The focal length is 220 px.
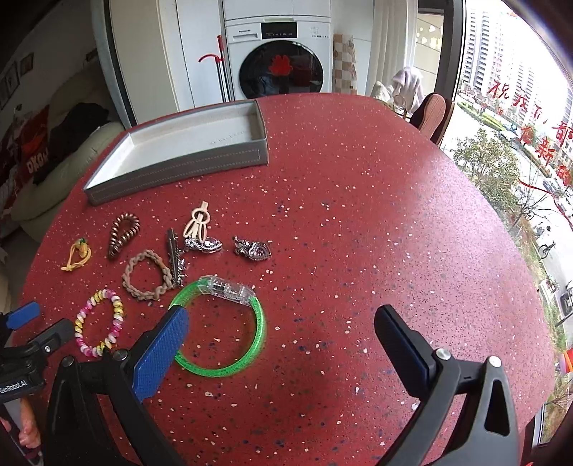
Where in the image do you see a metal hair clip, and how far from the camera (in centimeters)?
(174, 253), 18.3 centimeters

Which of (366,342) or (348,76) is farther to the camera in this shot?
(348,76)

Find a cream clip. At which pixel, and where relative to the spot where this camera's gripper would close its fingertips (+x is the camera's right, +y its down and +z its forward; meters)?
(197, 222), offset (-0.079, -0.057, 0.068)

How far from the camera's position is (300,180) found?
24.8cm

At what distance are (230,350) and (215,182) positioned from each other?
196 millimetres

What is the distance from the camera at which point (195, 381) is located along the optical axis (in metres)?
0.125

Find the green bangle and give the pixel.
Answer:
[229, 328]

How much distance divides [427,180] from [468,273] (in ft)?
0.486

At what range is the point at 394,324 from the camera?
85mm

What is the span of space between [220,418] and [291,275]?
0.122 metres

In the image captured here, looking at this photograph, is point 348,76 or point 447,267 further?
point 348,76

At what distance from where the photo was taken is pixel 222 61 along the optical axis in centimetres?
77.5

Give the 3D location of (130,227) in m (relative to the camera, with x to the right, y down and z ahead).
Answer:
(-0.181, -0.022, 0.221)

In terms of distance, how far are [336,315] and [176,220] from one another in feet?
0.610

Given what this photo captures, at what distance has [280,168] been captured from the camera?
266mm

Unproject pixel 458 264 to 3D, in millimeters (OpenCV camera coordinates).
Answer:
(178, 19, 168)

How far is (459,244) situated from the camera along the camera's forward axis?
0.595ft

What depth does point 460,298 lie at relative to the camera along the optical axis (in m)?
0.147

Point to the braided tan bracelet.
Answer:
(147, 276)

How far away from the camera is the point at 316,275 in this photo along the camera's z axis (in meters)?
0.174

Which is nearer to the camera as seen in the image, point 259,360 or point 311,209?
point 259,360
